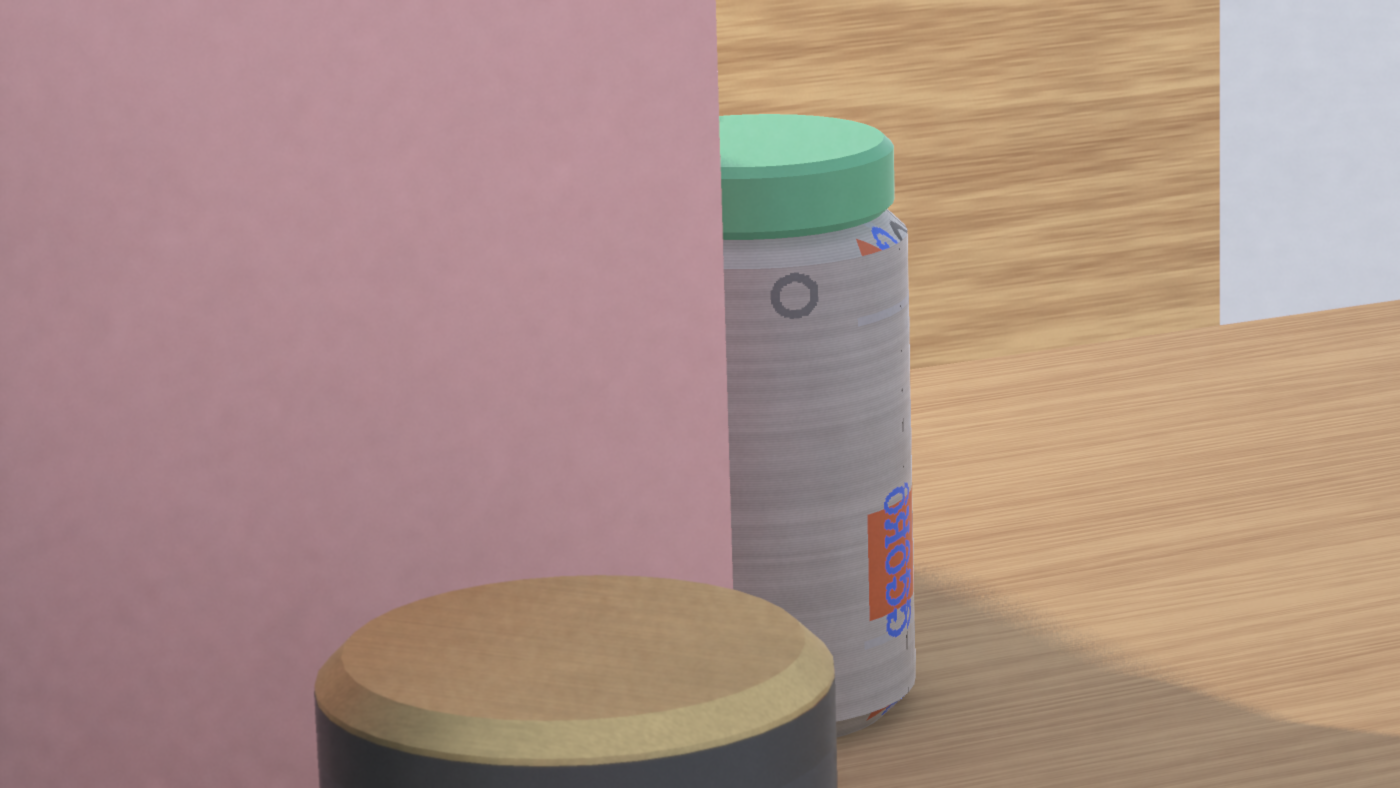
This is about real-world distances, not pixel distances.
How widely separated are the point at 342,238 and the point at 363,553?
0.172 feet

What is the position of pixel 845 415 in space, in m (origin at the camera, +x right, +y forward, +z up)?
(0.030, 0.871, -0.004)

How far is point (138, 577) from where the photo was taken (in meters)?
0.673

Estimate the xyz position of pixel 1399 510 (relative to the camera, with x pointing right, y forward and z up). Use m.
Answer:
(0.171, 1.042, -0.028)

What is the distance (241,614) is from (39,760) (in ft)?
0.130

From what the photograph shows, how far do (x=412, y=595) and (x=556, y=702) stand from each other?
0.119m

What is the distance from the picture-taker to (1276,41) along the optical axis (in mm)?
5612

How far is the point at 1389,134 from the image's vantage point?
5003 mm

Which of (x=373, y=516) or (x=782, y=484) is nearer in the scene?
(x=373, y=516)

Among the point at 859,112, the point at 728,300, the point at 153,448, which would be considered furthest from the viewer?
the point at 859,112

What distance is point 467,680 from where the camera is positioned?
0.592m

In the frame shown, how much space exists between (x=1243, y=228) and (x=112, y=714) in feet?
12.910

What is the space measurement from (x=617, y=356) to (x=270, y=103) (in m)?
0.077

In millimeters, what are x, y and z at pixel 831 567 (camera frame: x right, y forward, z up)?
(27, 877, -36)

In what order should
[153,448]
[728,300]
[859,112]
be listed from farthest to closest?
1. [859,112]
2. [728,300]
3. [153,448]

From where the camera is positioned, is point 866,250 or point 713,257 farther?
point 866,250

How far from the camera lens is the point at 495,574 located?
704 millimetres

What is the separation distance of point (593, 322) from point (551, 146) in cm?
3.1

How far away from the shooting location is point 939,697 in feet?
3.008

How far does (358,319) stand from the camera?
2.238ft

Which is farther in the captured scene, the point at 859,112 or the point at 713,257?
the point at 859,112

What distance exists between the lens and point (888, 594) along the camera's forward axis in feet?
2.916

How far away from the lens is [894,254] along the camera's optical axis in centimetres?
87.5
